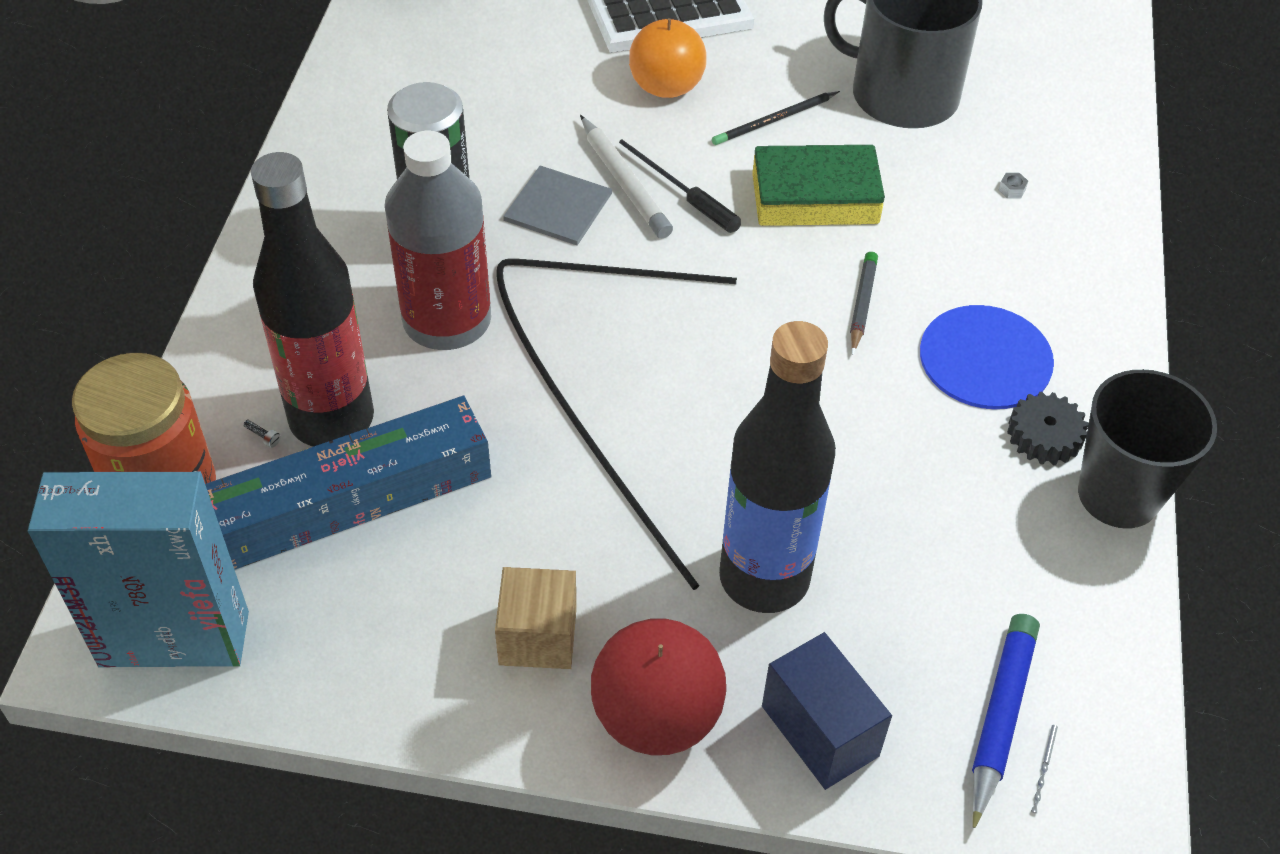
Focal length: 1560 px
the marker at pixel column 1003, row 710 vs the tile at pixel column 558, row 205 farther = the tile
depth of the bottle at pixel column 438, row 247 = 1.05 meters
closer one (point column 1223, row 42, the box at pixel column 141, row 567) = the box at pixel column 141, row 567
camera range to point column 201, row 579 = 0.89 meters
farther item, point column 569, row 613 vs point column 23, row 810 = point column 23, row 810
the box at pixel column 141, row 567 → point column 77, row 718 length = 0.14 meters
